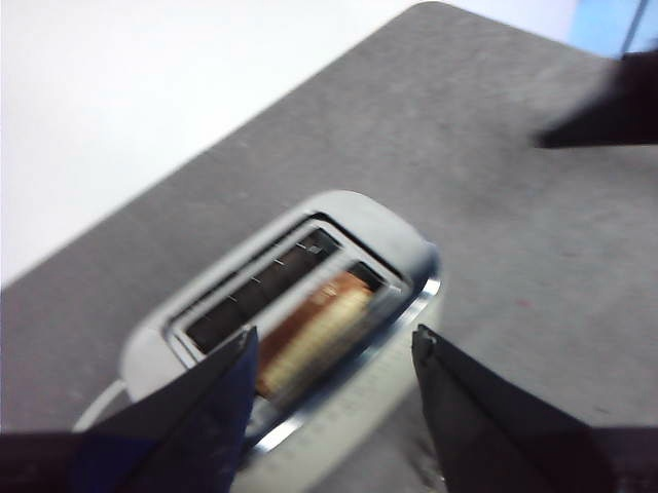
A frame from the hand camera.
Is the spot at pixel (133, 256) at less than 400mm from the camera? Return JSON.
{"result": false}
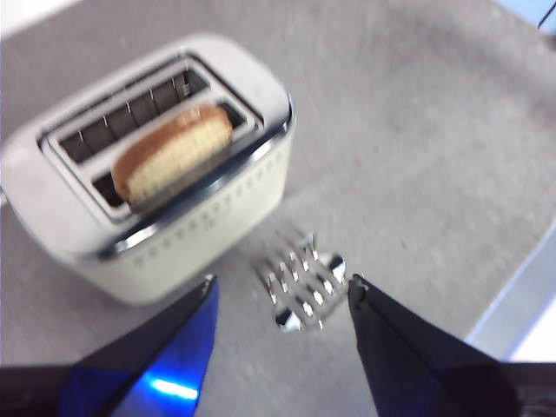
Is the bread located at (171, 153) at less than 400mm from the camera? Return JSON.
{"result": true}
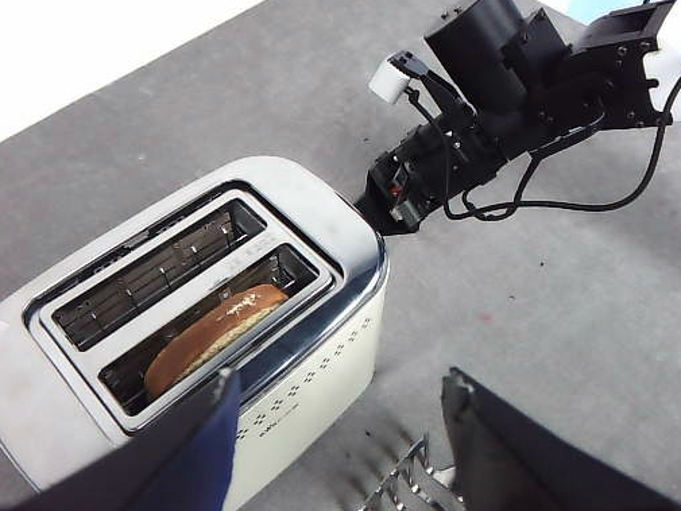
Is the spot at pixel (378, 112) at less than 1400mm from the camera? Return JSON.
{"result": true}
